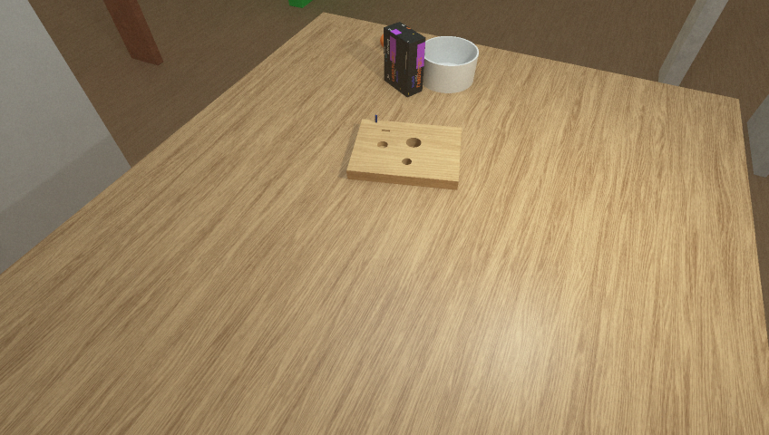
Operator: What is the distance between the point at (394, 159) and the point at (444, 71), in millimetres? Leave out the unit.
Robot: 286
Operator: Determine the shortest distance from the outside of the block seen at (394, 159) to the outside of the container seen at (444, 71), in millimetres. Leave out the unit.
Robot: 155
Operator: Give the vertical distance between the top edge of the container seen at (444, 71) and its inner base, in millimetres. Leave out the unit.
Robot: 67
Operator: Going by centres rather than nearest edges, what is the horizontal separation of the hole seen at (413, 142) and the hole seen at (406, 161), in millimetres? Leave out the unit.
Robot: 59
